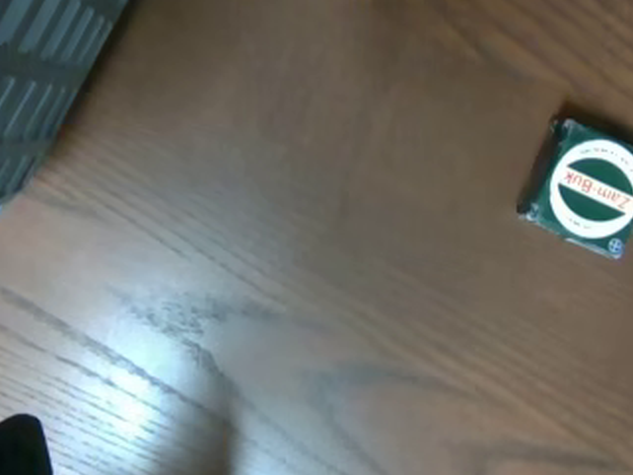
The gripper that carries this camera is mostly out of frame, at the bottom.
The lateral move that lines the hand up with the round label located at <596, 178> is 138 mm right.
Looking through the camera, the round label located at <596, 178> is about 362 mm away.
